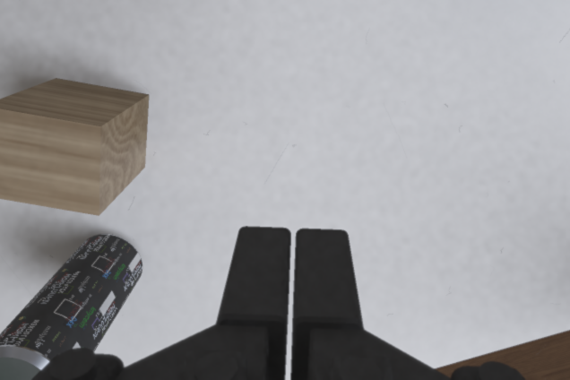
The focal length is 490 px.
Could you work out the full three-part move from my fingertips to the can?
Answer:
14.5 centimeters left, 14.8 centimeters down and 17.1 centimeters forward to reach the can.
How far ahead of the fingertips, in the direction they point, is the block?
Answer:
Looks like 18.7 centimeters.
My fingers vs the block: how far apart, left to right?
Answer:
13.4 centimeters left, roughly.
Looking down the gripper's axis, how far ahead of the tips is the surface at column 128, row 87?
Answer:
26.7 centimeters ahead.
